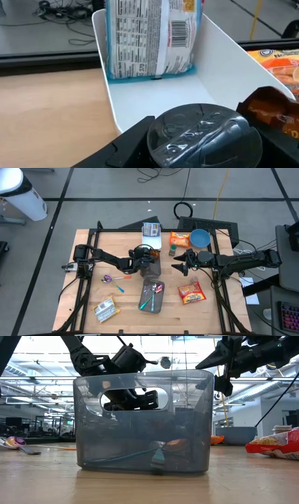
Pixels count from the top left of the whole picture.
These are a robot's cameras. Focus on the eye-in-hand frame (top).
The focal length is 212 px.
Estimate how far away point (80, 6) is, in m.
2.471
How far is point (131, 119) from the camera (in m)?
0.221
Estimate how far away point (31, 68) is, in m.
0.258
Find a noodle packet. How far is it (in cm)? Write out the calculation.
Position in the image: (151, 21)
Edge pixels: (106, 22), (199, 22)
Size in the image = 199 - 106 = 93 px
Physical size ~ 10.6 cm
Depth = focal length * physical size / size in the image = 212 * 10.6 / 93 = 24.2 cm
